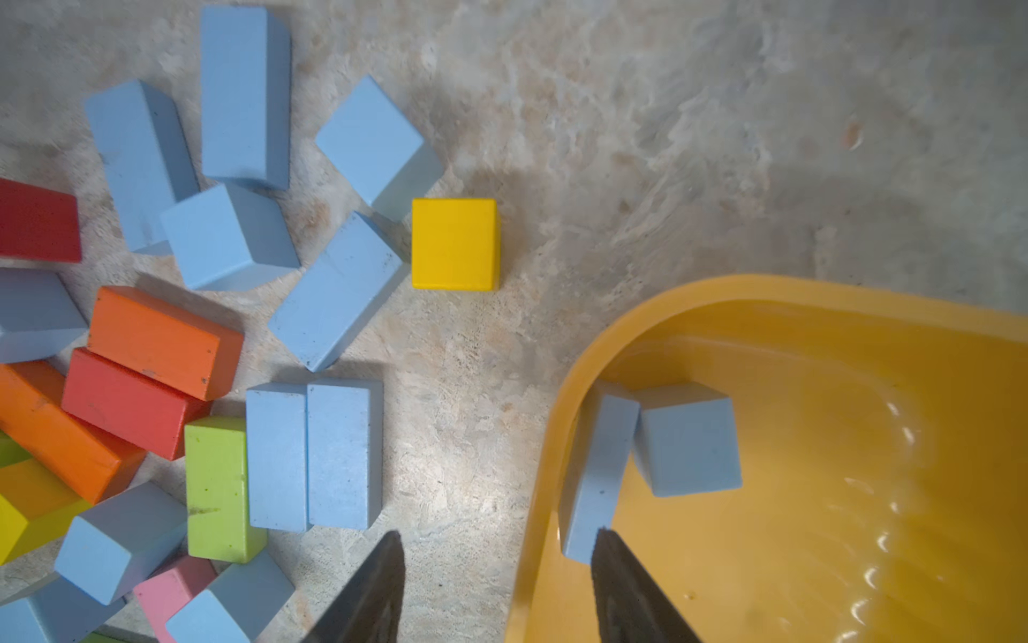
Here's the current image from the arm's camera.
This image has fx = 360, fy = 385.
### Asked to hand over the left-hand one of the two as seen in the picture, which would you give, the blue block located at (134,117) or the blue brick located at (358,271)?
The blue block.

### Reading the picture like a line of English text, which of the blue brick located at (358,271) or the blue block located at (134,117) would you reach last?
The blue brick.

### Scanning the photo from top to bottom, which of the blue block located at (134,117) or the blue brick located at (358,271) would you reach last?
The blue brick.

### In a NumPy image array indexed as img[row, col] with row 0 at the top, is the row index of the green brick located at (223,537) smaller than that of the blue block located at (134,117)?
No.

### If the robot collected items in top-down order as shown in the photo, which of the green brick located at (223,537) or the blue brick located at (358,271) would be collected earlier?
The blue brick.

